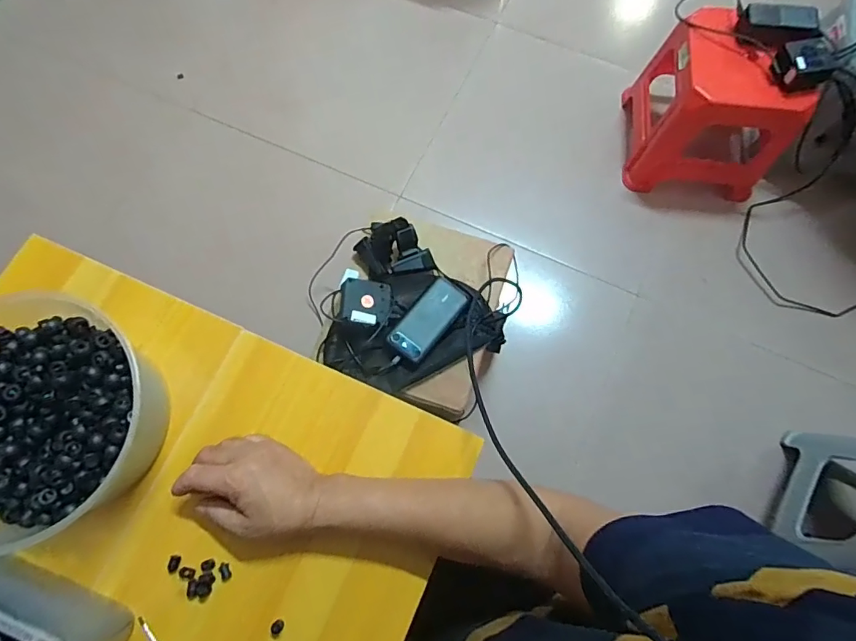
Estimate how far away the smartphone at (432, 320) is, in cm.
81.5
